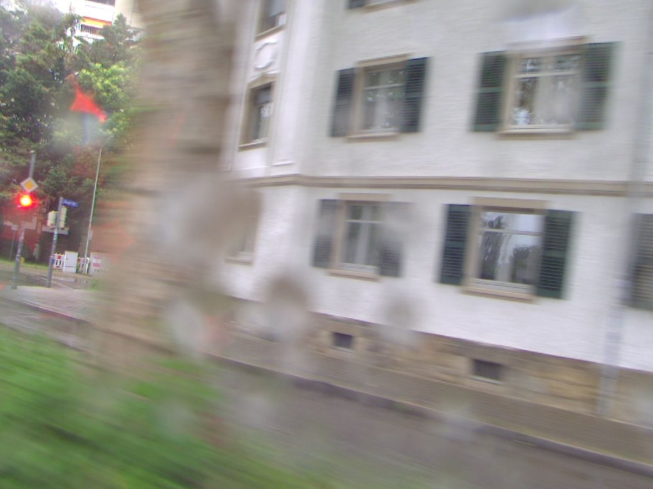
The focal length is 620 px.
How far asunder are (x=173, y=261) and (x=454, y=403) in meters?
7.35

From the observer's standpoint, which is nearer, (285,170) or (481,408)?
(481,408)

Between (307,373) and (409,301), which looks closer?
(307,373)

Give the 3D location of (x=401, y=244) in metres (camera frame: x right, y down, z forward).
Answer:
(1.56, 0.01, 12.78)

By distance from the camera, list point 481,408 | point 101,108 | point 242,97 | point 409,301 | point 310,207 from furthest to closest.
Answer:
point 101,108 → point 310,207 → point 409,301 → point 481,408 → point 242,97

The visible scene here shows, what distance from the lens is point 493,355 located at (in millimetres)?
11280

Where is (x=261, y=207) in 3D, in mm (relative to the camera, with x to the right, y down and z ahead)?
(-1650, -892, 15887)

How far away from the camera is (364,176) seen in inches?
542

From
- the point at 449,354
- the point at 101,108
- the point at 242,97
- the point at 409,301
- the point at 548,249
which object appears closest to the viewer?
the point at 242,97

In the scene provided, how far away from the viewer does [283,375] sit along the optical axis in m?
10.6

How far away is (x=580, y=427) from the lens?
895 centimetres

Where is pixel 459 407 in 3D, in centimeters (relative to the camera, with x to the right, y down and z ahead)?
(255, 300, 1160)

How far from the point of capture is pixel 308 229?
14.6 m

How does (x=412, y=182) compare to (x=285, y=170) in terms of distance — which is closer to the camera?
(x=412, y=182)

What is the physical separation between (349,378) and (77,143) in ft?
121

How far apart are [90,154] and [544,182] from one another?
3775 cm

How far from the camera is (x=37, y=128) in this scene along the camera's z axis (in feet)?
149

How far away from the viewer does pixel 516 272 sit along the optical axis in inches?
473

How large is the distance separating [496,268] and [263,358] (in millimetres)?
4885

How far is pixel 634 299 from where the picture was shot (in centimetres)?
1004

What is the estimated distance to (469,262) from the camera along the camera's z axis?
11862mm

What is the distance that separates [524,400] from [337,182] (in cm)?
616

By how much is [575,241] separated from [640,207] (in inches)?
46.0
